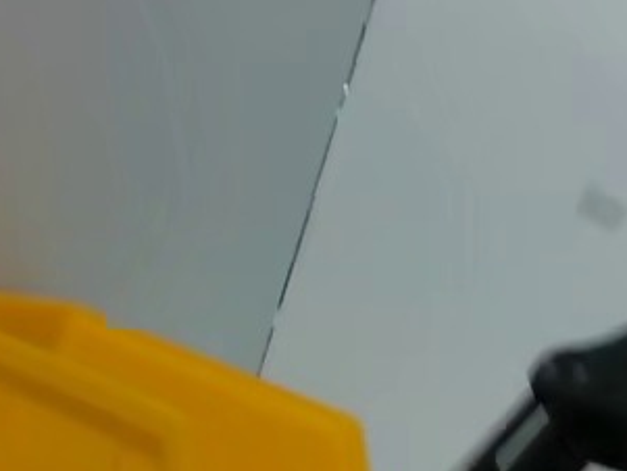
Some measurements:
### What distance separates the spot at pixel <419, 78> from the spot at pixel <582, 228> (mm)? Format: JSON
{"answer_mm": 152}

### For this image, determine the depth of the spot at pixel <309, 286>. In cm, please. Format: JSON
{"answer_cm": 90.3}

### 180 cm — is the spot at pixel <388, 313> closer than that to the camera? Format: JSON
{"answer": true}

